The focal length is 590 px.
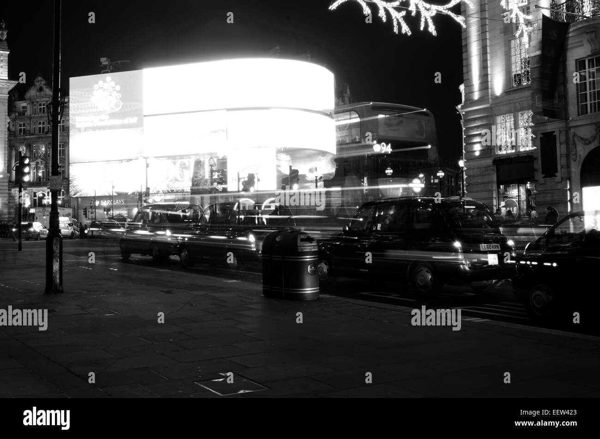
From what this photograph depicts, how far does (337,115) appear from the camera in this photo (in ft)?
87.4

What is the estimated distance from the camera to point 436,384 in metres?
4.96

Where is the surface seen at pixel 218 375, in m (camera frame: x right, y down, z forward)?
(-0.75, 1.42, 5.39)

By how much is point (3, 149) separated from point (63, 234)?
26.0 metres

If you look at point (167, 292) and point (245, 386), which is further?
point (167, 292)

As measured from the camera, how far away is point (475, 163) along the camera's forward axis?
2886cm

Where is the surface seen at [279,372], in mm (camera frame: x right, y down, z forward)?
(-189, 1409, 5438)

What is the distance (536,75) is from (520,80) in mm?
2498

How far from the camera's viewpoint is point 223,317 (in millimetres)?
8445

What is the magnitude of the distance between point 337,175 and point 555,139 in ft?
32.5

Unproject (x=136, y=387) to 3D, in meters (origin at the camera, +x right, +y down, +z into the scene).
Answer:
(-1.39, 1.42, 4.99)

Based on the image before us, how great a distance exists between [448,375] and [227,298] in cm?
573

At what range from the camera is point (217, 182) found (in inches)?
1784

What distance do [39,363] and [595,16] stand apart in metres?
23.8

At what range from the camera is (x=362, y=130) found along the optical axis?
21172 millimetres

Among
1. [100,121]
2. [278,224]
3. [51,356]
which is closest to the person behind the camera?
[51,356]

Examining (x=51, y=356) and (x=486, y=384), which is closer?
(x=486, y=384)

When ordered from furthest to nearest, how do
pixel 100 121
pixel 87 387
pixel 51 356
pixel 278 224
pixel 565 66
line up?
pixel 100 121, pixel 565 66, pixel 278 224, pixel 51 356, pixel 87 387

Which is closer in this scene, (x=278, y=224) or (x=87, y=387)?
(x=87, y=387)

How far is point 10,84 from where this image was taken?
2630 inches

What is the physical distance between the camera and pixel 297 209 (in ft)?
66.9

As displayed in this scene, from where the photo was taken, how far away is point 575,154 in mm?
24031

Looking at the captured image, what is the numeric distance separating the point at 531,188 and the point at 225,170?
2413 cm
